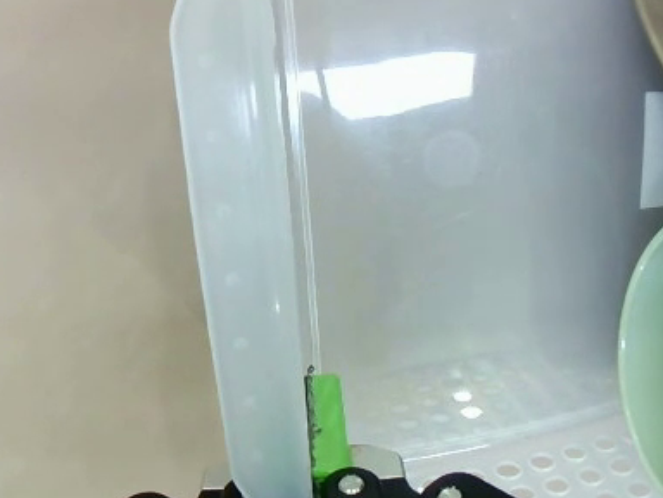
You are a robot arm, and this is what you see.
Tell me the distance from the viewpoint to point (593, 249).
7.4 inches.

From the camera, how far is point (596, 353)?
7.9 inches.

distance camera point (88, 419)
8.1 inches.

What's the range from the camera to point (185, 350)?
7.8 inches.

Judge whether point (173, 419) lies more than 20 inches away from the camera.
No.

